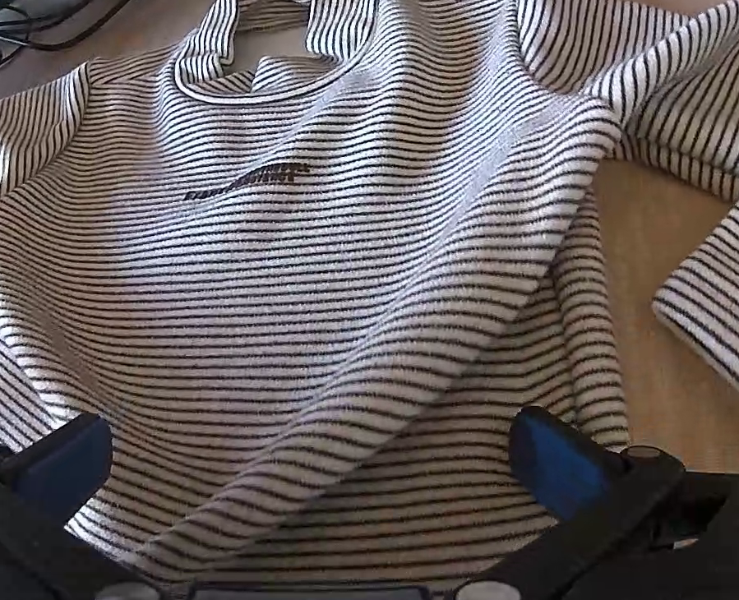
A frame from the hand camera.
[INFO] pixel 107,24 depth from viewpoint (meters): 0.368
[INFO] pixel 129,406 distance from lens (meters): 0.170
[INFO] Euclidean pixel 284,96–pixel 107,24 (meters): 0.215
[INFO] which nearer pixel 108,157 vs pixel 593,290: pixel 593,290
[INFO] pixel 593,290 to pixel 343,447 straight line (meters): 0.082
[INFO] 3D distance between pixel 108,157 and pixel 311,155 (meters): 0.103
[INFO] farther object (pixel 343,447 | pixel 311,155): pixel 311,155
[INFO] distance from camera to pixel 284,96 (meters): 0.249
